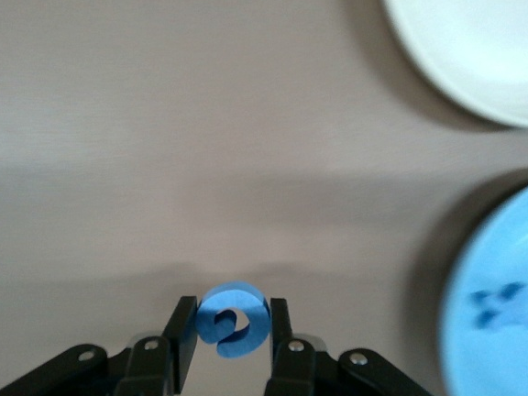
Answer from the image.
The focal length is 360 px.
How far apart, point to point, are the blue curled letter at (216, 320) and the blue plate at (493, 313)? about 185 mm
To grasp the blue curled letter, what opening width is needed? about 32 mm
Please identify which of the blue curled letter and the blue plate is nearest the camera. the blue curled letter
